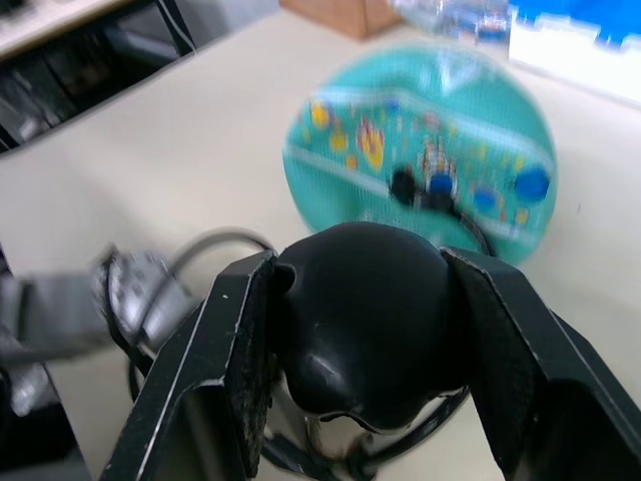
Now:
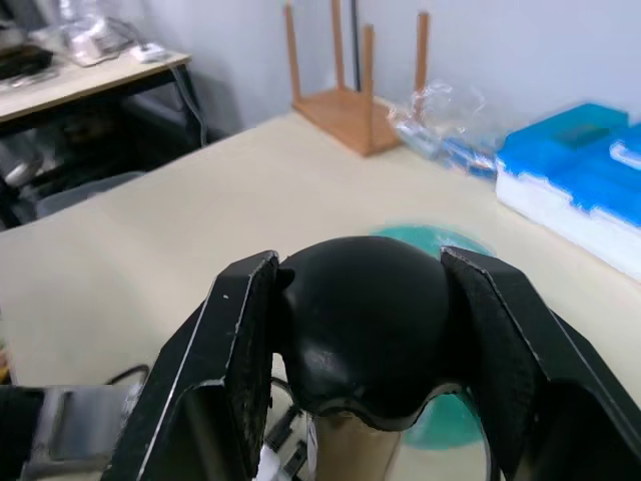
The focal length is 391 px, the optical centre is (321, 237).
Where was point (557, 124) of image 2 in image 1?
out of view
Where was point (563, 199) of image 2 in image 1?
[588, 38]
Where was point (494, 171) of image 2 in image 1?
[507, 31]
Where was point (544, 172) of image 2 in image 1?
[565, 12]
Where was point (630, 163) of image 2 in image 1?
out of view
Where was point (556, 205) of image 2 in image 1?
[579, 47]
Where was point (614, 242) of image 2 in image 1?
out of view
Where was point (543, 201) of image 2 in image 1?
[564, 49]
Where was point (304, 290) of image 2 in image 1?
on the gripper
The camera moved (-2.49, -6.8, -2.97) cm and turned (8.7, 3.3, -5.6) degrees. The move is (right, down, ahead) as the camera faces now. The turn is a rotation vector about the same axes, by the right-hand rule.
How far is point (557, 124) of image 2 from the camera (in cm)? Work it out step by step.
Same point in image 1: out of view, so can't triangulate
Depth ≈ 52.1 cm
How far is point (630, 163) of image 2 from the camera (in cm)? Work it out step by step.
Same point in image 1: out of view, so can't triangulate
Depth ≈ 44.5 cm
